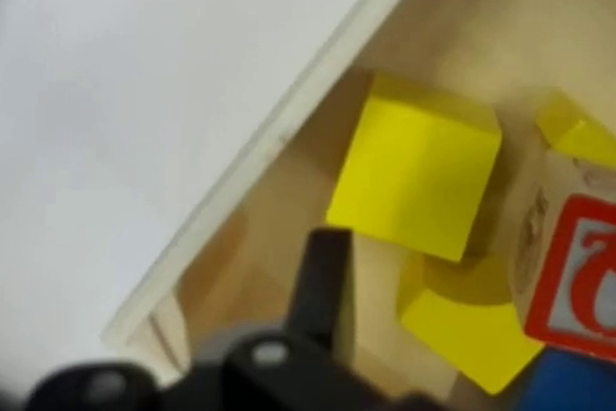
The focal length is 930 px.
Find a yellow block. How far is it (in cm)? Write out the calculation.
Location: (423, 151)
Edge pixels: (351, 146), (484, 189)
Apparent size = √((484 − 351)² + (189 − 146)²) = 140 px
True size ≈ 2.6 cm
Distance = focal length × true size / apparent size = 930 × 2.6 / 140 = 17.3 cm
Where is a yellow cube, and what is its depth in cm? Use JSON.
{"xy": [579, 138], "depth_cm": 18.6}
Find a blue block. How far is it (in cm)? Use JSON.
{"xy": [602, 410], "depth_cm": 21.0}
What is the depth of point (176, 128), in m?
0.218
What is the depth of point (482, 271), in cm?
19.4
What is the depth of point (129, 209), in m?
0.223
